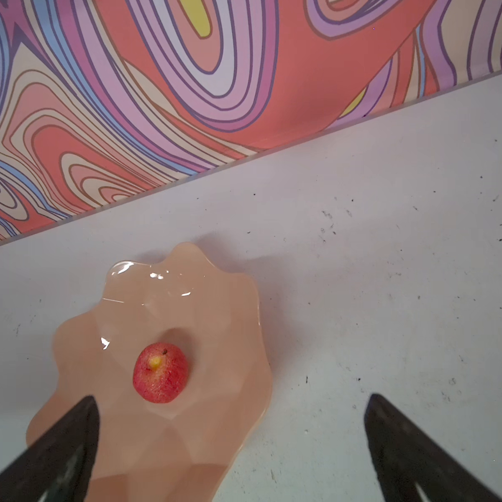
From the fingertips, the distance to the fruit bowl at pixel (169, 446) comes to 234 millimeters.
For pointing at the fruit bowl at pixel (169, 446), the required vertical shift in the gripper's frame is down.
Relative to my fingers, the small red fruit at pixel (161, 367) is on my left.
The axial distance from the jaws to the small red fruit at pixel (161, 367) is 145 millimeters.
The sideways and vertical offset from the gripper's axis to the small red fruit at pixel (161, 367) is 67 millimeters to the left and 142 millimeters down.
